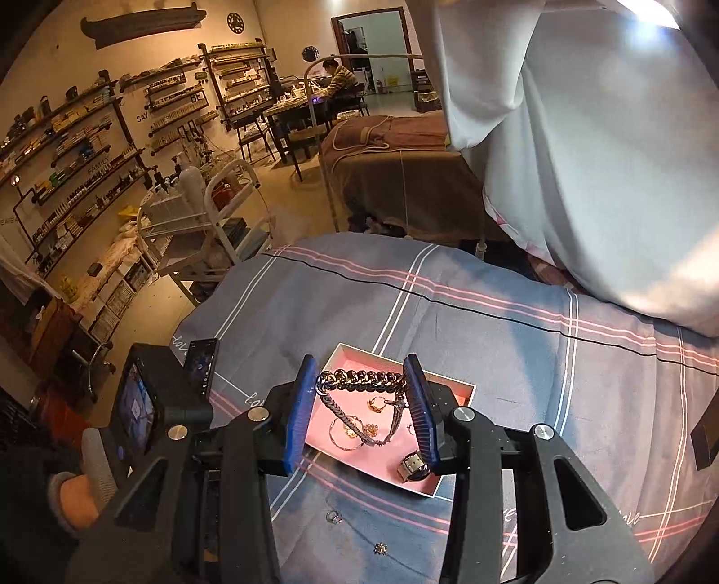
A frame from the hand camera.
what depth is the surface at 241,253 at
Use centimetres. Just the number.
98.9
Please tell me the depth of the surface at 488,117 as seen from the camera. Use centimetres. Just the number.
30.8
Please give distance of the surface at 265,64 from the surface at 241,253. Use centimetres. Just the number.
462.1
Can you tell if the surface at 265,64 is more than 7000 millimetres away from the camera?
No.
